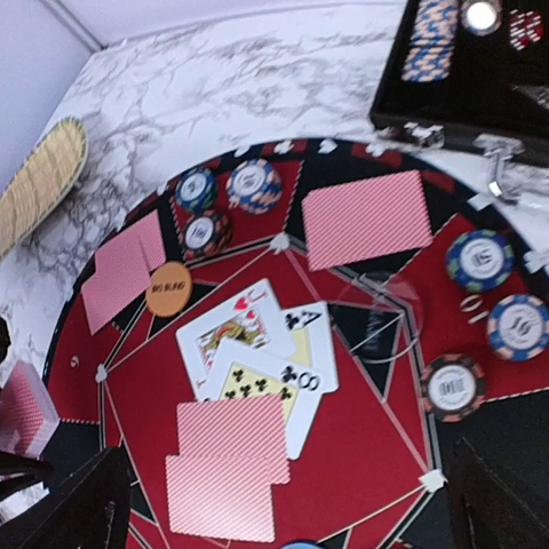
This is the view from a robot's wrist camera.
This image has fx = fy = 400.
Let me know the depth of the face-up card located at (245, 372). 279 millimeters
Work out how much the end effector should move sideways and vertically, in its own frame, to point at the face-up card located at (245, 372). 30 millimeters left / 100 millimeters down
